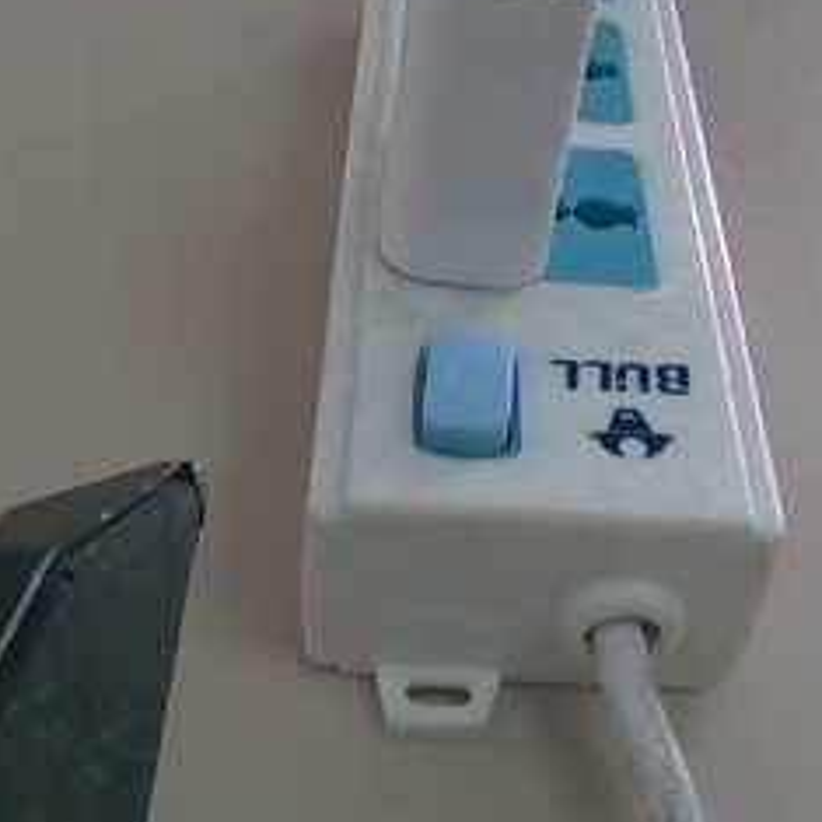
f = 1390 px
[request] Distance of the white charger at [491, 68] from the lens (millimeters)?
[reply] 159 millimeters
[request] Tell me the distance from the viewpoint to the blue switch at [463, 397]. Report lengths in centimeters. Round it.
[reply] 16 centimeters
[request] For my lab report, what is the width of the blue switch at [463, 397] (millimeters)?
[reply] 12 millimeters
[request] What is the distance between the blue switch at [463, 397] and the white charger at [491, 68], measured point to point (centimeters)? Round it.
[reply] 4 centimeters
